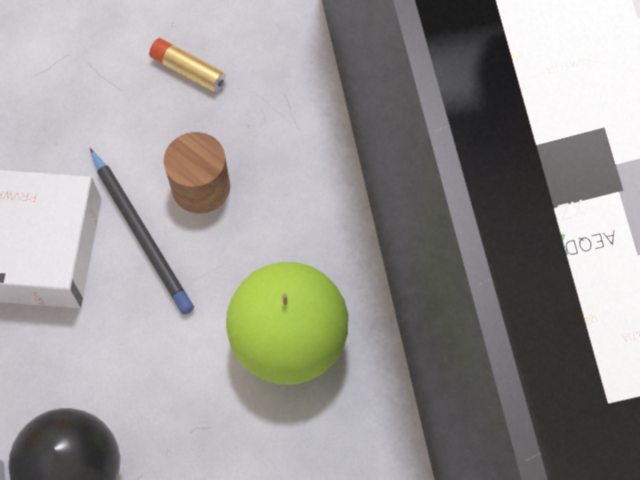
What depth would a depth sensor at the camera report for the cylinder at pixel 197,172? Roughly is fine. About 63 cm.
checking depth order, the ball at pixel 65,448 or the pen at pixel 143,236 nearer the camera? The ball.
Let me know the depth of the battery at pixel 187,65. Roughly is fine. About 69 cm.
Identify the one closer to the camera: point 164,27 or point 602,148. Point 602,148.
